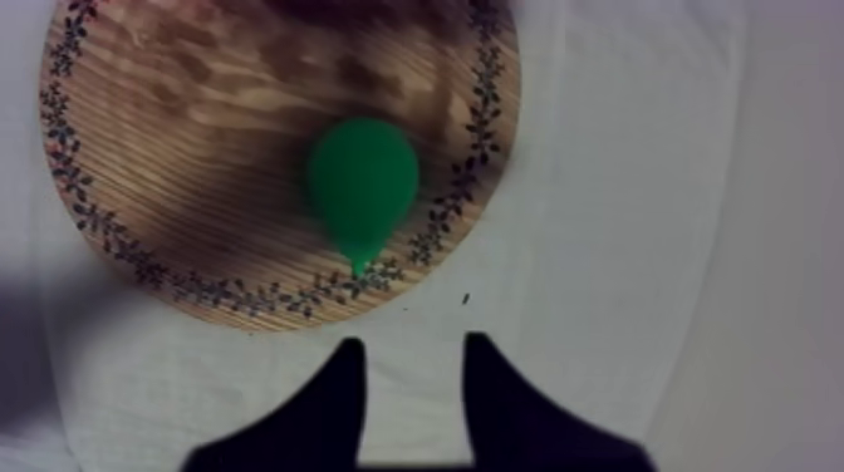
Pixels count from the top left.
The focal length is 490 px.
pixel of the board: [190, 152]
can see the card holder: No.
